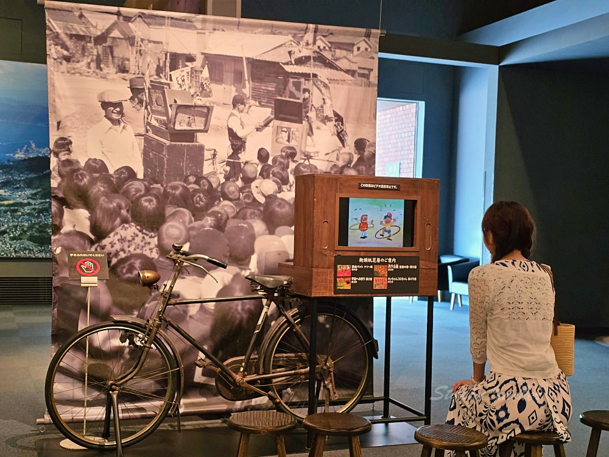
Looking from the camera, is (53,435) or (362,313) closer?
(53,435)

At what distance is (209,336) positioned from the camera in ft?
14.7

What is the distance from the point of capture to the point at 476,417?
2.65 meters

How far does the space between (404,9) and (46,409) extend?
7.05 metres

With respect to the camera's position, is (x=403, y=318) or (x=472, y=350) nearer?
(x=472, y=350)

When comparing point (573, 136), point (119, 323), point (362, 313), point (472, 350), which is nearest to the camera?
point (472, 350)

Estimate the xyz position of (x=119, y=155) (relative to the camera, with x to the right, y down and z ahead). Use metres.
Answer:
(-1.12, -0.45, 4.24)

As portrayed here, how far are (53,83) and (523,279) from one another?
9.59 feet

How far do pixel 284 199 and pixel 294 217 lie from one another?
0.22m

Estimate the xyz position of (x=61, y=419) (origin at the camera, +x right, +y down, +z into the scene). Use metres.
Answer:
(-1.32, 1.03, 3.79)

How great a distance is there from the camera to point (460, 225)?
11.1 metres

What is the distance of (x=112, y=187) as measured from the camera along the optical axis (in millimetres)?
4246

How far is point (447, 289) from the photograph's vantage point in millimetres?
10367

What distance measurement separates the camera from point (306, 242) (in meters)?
4.02

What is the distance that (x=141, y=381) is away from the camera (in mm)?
4172

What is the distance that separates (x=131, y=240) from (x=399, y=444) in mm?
2007

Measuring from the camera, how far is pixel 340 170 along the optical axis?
471 centimetres

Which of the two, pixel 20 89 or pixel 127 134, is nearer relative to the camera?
pixel 127 134

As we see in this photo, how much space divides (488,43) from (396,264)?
6.01m

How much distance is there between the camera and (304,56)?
4.59 metres

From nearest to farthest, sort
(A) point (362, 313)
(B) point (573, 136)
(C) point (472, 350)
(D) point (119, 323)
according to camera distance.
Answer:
(C) point (472, 350) < (D) point (119, 323) < (A) point (362, 313) < (B) point (573, 136)

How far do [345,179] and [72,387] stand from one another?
2055 mm

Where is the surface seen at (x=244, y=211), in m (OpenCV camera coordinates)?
(-0.39, -0.11, 4.50)
